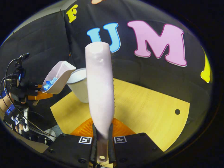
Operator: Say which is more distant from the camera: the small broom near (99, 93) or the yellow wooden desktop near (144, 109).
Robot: The yellow wooden desktop
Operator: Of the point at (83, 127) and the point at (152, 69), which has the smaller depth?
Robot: The point at (83, 127)
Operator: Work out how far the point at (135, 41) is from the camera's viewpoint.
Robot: 437 mm
